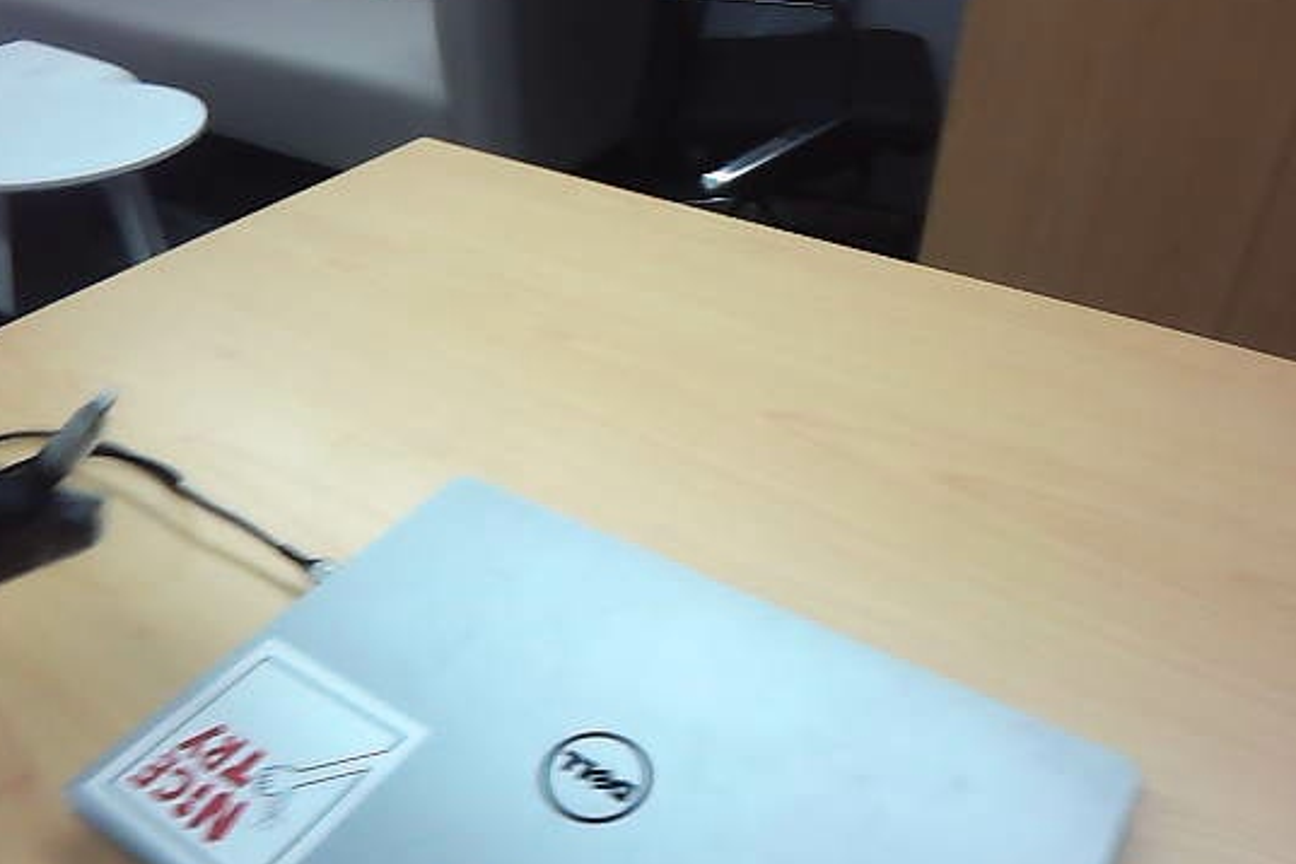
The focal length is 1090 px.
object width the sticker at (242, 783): 0.09 meters
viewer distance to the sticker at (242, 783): 0.40 meters
